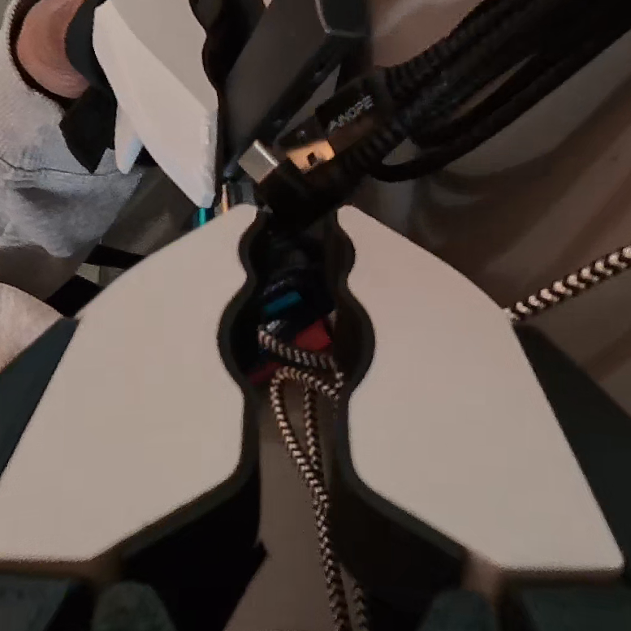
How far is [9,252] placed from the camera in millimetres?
375

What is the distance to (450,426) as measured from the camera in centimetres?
8.2

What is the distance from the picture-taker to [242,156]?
0.14m

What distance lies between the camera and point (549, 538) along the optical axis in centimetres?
7.1

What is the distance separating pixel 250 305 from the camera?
0.336ft
